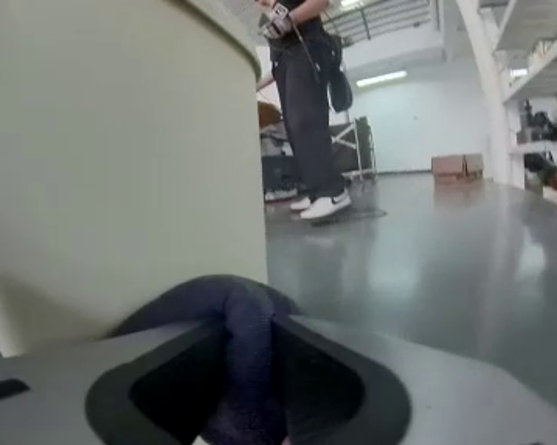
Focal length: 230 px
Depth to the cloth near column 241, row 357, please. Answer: The camera is 96 mm from the cloth near column 241, row 357.
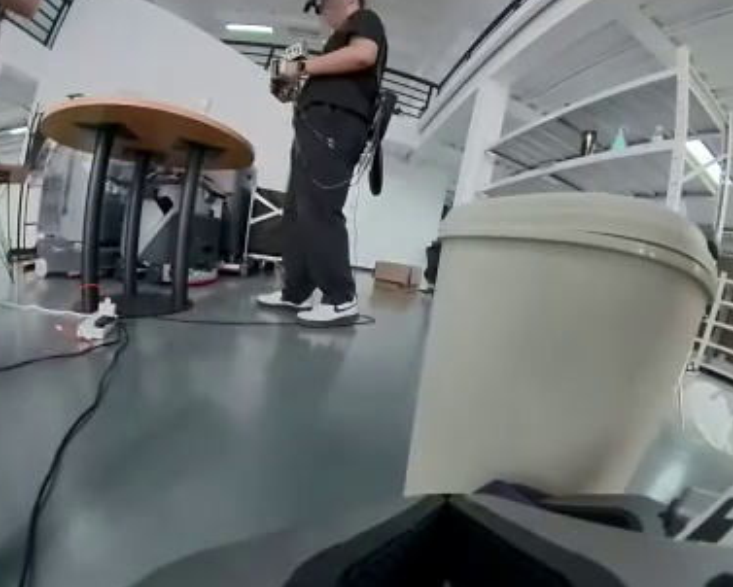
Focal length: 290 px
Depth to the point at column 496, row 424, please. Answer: The camera is 217 mm from the point at column 496, row 424.
